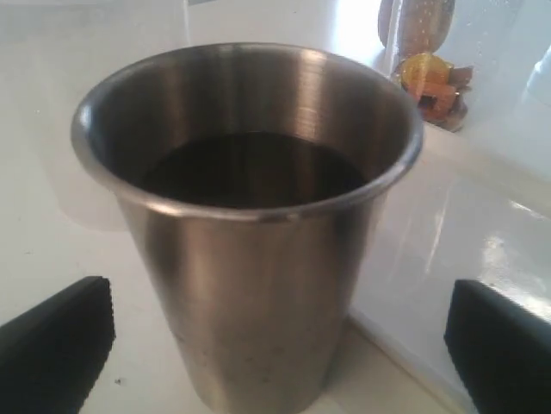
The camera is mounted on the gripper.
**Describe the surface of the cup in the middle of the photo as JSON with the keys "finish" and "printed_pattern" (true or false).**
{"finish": "shiny metallic", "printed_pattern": false}

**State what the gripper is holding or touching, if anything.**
The gripper doesn't appear to be holding anything; its dark fingers are apart, with gaps between them and the metal cup.

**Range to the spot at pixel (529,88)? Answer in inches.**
16.2

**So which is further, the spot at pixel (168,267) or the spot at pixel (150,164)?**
spot at pixel (150,164)

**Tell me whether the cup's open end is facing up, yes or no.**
Yes, it faces up.

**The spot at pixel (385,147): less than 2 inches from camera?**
no

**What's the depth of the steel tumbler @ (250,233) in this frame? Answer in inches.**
3.1

